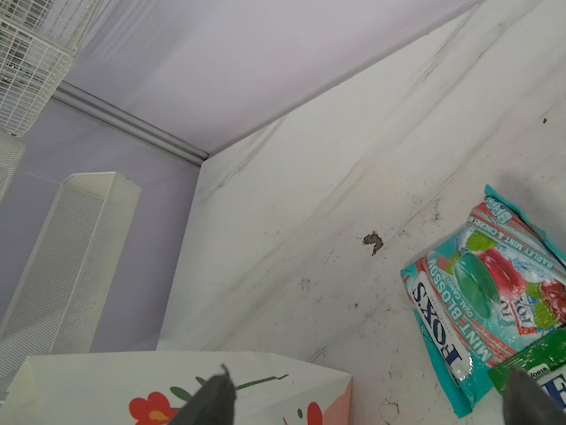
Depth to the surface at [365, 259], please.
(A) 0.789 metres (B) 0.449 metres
B
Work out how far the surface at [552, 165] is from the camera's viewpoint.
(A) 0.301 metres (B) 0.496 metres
A
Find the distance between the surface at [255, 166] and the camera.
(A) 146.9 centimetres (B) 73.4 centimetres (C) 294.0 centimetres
B
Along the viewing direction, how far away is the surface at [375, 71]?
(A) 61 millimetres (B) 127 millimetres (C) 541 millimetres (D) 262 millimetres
C
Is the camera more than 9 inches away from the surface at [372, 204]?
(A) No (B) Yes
B
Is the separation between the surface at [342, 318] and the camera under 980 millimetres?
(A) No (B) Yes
B
